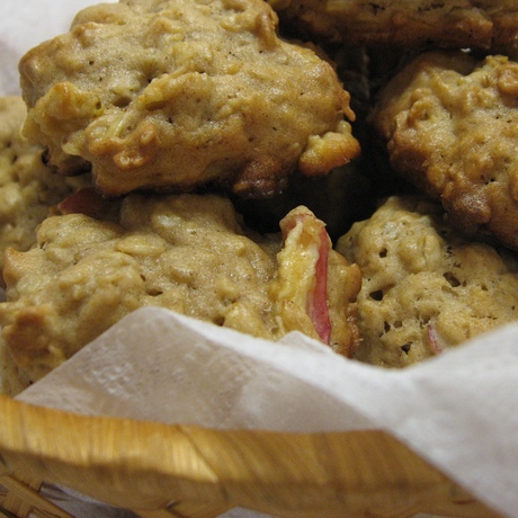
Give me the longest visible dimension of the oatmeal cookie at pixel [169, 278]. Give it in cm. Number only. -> 6.2
